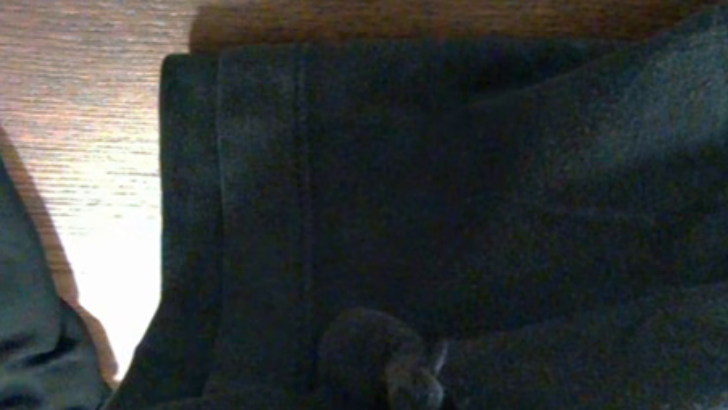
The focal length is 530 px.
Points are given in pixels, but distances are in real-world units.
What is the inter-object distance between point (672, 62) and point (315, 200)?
0.348 ft

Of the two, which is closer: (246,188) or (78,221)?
(246,188)

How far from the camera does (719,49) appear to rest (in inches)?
5.16

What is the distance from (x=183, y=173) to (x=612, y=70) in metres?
0.124

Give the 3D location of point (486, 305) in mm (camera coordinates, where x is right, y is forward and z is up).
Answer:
(36, 149, -29)

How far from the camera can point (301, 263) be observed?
0.155m

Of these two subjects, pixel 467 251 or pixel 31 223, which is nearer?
pixel 467 251

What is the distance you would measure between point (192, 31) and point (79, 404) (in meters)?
0.175

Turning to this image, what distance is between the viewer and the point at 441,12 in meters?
0.147

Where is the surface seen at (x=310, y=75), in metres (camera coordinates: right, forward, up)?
(-0.015, 0.151, 0.036)

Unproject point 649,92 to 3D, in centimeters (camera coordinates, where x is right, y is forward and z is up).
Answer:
(7.8, 13.7, 3.1)

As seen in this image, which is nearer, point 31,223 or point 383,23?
point 383,23

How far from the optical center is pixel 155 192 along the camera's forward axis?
18.8cm

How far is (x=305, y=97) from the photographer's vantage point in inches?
6.00

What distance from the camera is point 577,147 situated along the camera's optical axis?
143 mm

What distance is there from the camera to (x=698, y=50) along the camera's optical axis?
13.2 centimetres

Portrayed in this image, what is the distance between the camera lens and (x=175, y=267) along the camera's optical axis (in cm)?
15.8

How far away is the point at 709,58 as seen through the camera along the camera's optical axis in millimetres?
132

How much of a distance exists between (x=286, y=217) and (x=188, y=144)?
35 mm

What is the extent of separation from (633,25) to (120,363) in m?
0.241

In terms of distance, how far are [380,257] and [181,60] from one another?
0.261 ft
